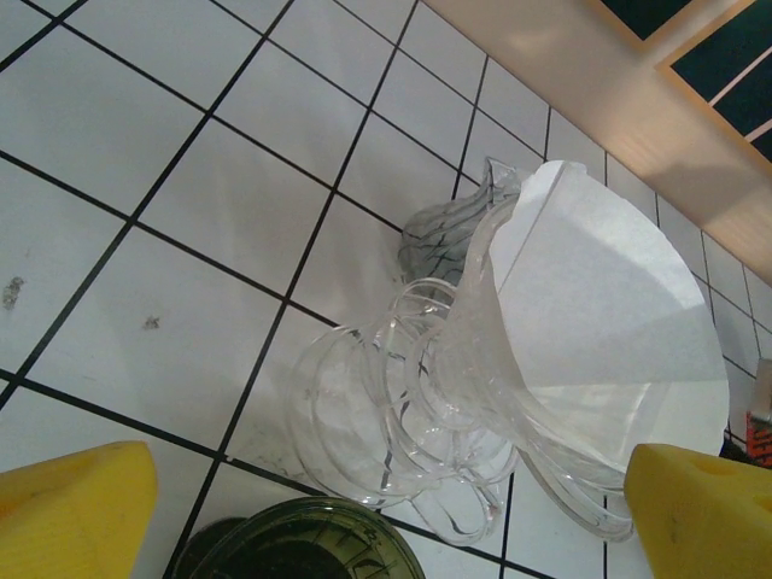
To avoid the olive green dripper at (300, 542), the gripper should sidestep right.
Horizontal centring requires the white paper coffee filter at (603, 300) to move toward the left.
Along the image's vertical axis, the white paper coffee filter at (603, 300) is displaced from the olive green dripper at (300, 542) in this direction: up.
